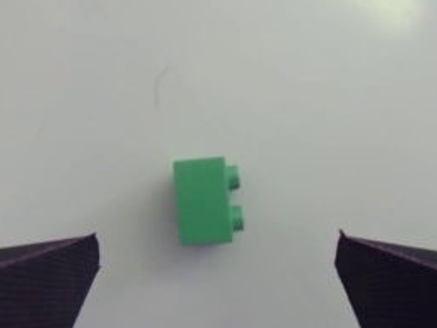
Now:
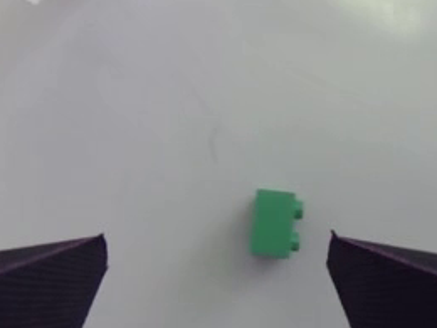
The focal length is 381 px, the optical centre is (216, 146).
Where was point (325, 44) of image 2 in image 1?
out of view
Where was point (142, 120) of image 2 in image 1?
[81, 50]
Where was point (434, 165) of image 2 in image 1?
[416, 164]
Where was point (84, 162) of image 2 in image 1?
[9, 90]
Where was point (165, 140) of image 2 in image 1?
[103, 77]
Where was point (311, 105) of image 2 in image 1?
[284, 64]
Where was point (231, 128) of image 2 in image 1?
[182, 75]
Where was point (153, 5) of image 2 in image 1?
out of view
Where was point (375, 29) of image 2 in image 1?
out of view
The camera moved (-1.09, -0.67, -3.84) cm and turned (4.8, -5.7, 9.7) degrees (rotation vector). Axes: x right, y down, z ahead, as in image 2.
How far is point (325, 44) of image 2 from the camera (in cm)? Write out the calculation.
Match in image 1: out of view, so can't triangulate
Depth ≈ 22.2 cm
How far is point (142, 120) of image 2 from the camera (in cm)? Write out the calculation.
Match in image 1: (81, 50)
Lens distortion: too large to triangulate
Depth ≈ 23.0 cm
